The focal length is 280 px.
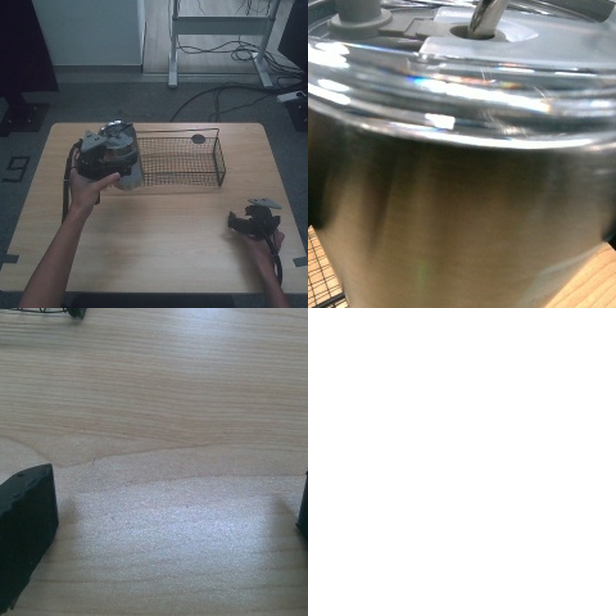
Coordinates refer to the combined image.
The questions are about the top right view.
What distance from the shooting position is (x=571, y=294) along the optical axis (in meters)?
0.315

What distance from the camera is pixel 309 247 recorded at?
285 millimetres

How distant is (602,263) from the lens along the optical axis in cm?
35.2

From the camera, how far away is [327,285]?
261 mm
